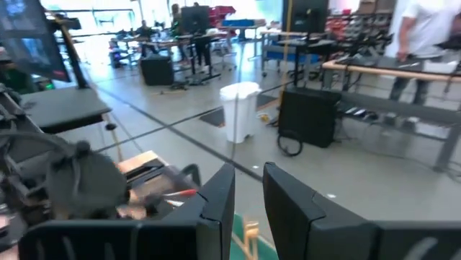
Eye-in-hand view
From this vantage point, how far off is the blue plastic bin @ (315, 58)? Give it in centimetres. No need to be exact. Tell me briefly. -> 434 cm, roughly.
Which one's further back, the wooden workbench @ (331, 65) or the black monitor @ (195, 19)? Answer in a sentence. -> I think the black monitor.
